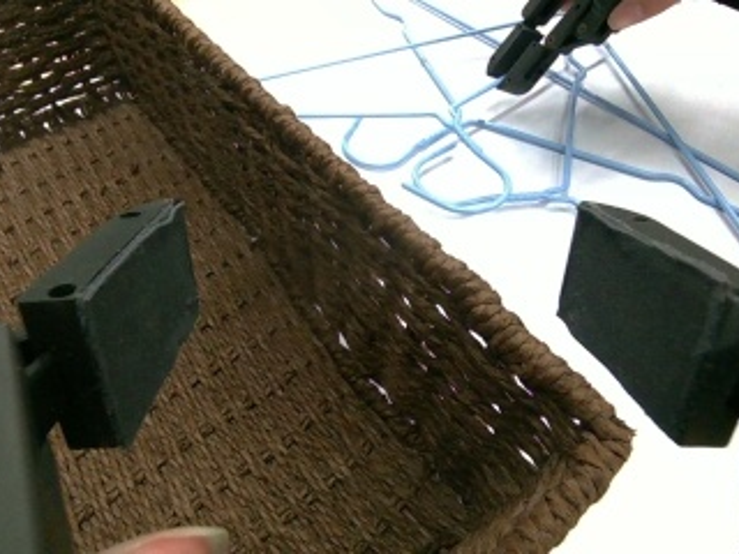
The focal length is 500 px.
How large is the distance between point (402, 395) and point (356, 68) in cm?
29.9

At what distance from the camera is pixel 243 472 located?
213 millimetres

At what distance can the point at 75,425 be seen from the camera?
74mm

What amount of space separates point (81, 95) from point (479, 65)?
1.009ft

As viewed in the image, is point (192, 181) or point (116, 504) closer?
point (116, 504)

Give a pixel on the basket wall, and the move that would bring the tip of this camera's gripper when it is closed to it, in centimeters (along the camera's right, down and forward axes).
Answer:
(382, 218), offset (0.3, -1.3, 4.4)

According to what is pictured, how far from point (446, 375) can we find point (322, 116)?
0.857ft

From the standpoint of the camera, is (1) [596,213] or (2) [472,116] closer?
(1) [596,213]

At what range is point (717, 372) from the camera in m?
0.075

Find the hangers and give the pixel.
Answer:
[555,148]

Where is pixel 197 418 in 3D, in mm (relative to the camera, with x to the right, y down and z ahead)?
(-78, 65, 225)

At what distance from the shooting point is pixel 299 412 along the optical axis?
23.0 cm

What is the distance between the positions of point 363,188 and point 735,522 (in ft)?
0.715

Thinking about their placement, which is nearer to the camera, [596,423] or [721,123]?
[596,423]

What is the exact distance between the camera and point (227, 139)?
0.773 feet

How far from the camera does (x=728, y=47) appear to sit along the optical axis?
45.8 cm

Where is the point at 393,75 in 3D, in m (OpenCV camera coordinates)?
(0.019, -0.164, 0.407)

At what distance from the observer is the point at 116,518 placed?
0.198 meters

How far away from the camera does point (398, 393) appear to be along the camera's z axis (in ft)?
0.701
